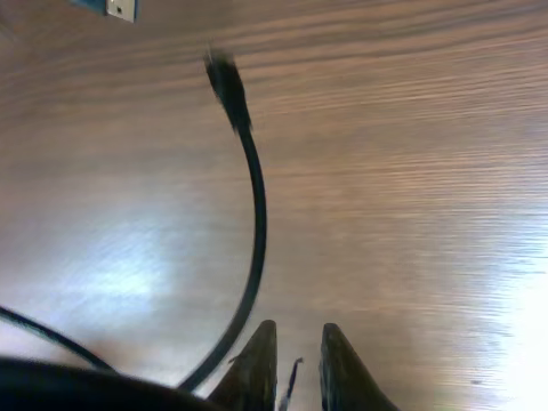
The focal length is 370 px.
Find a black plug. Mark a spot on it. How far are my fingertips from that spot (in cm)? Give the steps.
Where the fingertips would meet: pixel (301, 341), depth ≈ 9.5 cm
Black plug: pixel (226, 81), depth ≈ 26.2 cm
Ahead = object depth - fingertip depth = 26.2 - 9.5 = 16.7 cm
Right of the fingertips ≈ -5.4 cm
Down from the fingertips ≈ -12.2 cm
Total distance = √(ahead² + right² + down²) = √(16.7² + (-5.4)² + (-12.2)²) = 21.4 cm
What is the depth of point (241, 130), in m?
0.270
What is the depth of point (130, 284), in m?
0.347
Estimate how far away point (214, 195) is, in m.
0.292
